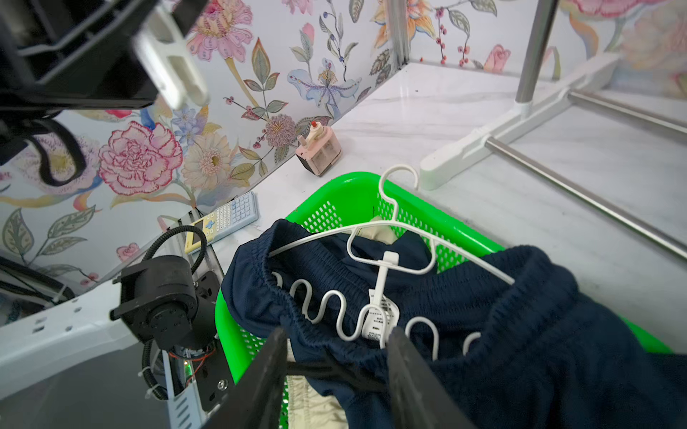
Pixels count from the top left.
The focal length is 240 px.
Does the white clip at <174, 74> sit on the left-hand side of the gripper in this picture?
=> Yes.
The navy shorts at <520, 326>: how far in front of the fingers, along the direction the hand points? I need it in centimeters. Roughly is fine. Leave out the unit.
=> 4
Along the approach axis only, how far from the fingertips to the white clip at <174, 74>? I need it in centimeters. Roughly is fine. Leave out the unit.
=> 7
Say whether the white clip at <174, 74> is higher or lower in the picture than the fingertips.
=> Higher.
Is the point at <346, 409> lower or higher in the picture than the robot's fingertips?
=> Lower.
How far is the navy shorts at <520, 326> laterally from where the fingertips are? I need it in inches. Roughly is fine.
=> right 5
